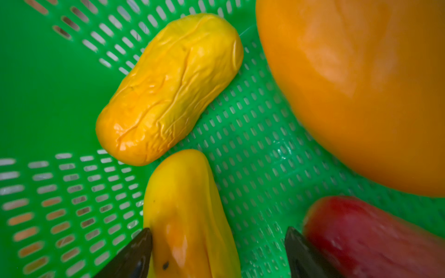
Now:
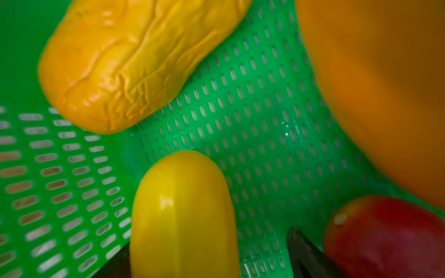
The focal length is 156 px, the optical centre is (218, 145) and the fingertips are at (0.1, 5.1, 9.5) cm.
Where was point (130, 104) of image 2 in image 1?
[163, 141]
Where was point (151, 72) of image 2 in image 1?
[178, 117]
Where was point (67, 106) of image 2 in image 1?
[119, 148]
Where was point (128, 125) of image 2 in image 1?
[158, 156]
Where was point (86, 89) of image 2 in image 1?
[133, 135]
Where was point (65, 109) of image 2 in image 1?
[117, 150]
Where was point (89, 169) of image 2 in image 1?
[126, 195]
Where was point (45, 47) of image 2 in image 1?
[105, 109]
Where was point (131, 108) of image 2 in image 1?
[163, 143]
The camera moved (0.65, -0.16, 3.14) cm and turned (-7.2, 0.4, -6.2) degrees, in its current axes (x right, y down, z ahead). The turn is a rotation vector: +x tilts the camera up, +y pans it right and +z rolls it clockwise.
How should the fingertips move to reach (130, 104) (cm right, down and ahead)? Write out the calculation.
Match in image 1: (163, 141)
Lens distortion: small
With the camera's turn undone = (163, 141) rotated by (7.2, -0.4, 6.2) degrees = (163, 115)
Parallax in x = 163 − 130 = 33 px
Pixels from centre = 163 − 218 = -55 px
Depth = (focal length × move right − pixels from centre × move ahead) ÷ parallax = (156 × 0.65 − (-55) × 3.14) ÷ 33 = (101.4 − (-172.7)) ÷ 33 = 274.1 ÷ 33 = 8.3 cm
Right of the camera ≈ -4.7 cm
Down from the camera ≈ -2.0 cm
From the fingertips = (right, down, depth) − fingertips = (-4.7, -2.0, 8.3) − (0.1, 5.1, 9.5) = (-4.8, -7.1, -1.2) cm
Between the fingers? no
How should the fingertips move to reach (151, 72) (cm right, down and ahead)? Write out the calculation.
Match in image 1: (178, 117)
Lens distortion: small
With the camera's turn undone = (178, 117) rotated by (7.2, -0.4, 6.2) degrees = (180, 92)
Parallax in x = 180 − 151 = 29 px
Pixels from centre = 180 − 218 = -38 px
Depth = (focal length × move right − pixels from centre × move ahead) ÷ parallax = (156 × 0.65 − (-38) × 3.14) ÷ 29 = (101.4 − (-119.32)) ÷ 29 = 220.72 ÷ 29 = 7.6 cm
Right of the camera ≈ -3.2 cm
Down from the camera ≈ -3.3 cm
From the fingertips = (right, down, depth) − fingertips = (-3.2, -3.3, 7.6) − (0.1, 5.1, 9.5) = (-3.3, -8.4, -1.9) cm
Between the fingers? no
